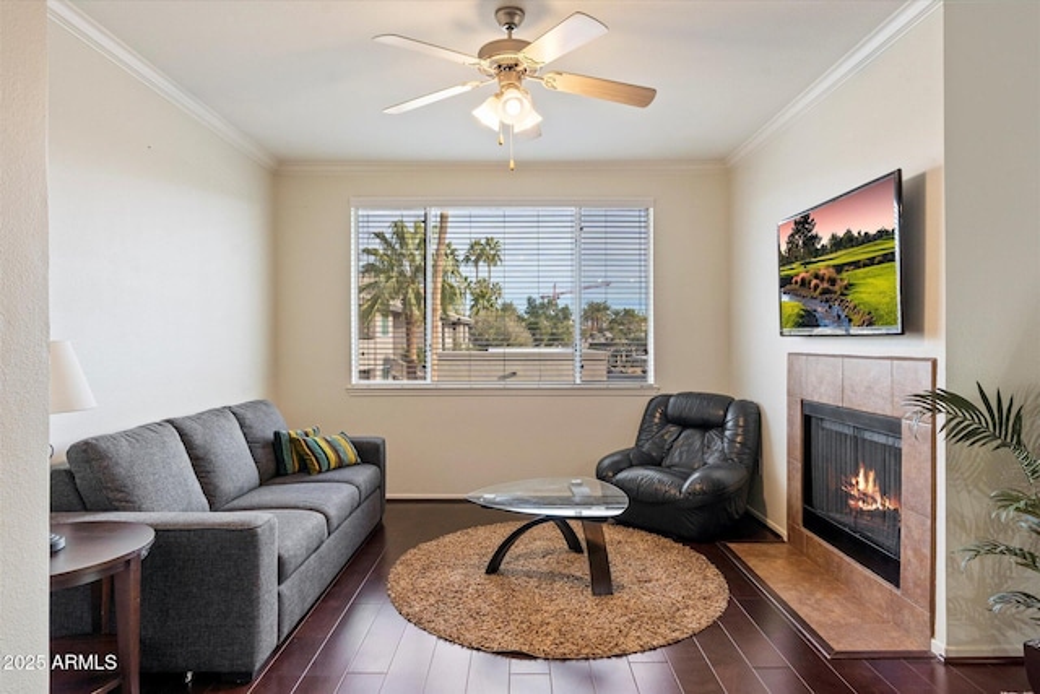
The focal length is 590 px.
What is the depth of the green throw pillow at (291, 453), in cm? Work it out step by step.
Opposite edges: (296, 429), (296, 473)
Physical span ≈ 28.4 cm
Span in the image = 473 - 429 = 44 px
Depth = focal length · physical span / span in the image = 590 · 28.4 / 44 = 380.8 cm
